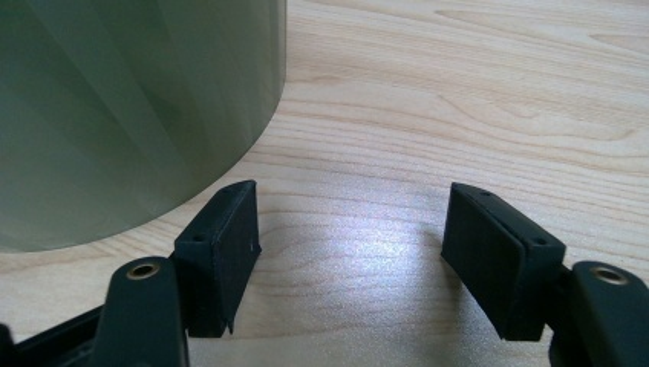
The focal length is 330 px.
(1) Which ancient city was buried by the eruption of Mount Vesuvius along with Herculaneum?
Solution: Pompeii was buried along with Herculaneum in 79 AD.
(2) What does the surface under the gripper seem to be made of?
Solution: It looks like wood, or something with a pale wood-grain finish.
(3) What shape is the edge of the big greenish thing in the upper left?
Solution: Its edge is curved and rounded.
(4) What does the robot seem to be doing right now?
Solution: Its gripper is open with nothing between the jaws, perhaps about to reach for something, but the exact task isn't clear.
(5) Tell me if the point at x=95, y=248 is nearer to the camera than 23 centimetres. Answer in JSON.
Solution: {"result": true}
